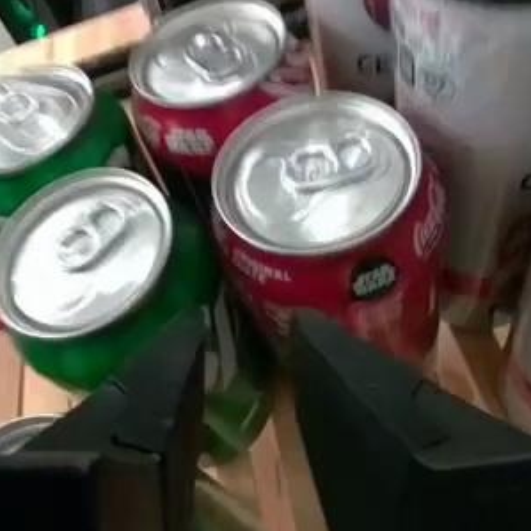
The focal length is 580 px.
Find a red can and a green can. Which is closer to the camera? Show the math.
Red can: pixel (327, 189), depth ~ 14.2 cm
Green can: pixel (39, 130), depth ~ 19.6 cm
Comparison: 14.2 < 19.6
Closer: red can
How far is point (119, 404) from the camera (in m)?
0.068
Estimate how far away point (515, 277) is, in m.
0.192
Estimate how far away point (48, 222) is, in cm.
16.7
